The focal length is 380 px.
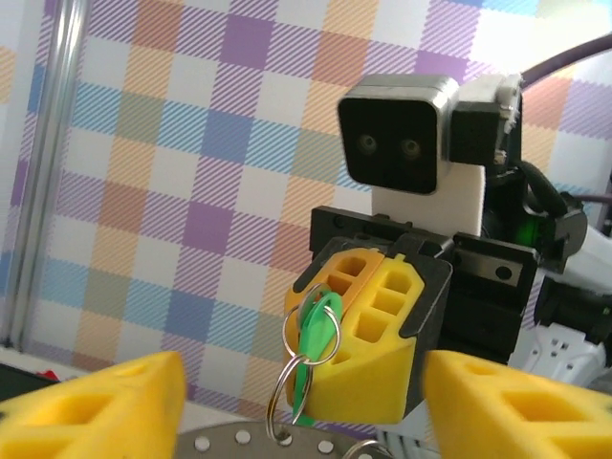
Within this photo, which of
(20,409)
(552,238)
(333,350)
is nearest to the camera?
(20,409)

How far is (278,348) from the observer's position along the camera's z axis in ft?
2.364

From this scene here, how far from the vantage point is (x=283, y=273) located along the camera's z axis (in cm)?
71.0

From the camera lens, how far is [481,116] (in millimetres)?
130

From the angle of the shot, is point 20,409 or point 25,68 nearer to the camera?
point 20,409

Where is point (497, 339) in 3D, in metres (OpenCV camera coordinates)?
(0.084, 0.046, 0.158)

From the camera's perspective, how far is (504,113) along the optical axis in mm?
130

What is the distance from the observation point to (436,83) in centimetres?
13.3

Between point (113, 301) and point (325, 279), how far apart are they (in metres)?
0.722

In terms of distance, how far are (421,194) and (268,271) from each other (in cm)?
57.6

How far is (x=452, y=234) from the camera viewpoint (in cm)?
17.2

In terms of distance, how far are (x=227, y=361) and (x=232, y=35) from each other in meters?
0.616

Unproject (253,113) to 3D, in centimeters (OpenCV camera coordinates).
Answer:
(-8.6, -21.8, 69.5)

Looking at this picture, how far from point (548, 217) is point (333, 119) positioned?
19.37 inches

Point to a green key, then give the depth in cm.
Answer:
[316,330], 11.9 cm

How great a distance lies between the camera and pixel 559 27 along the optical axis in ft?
2.083

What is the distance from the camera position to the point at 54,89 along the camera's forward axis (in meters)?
0.696

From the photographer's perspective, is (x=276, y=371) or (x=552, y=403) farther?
(x=276, y=371)
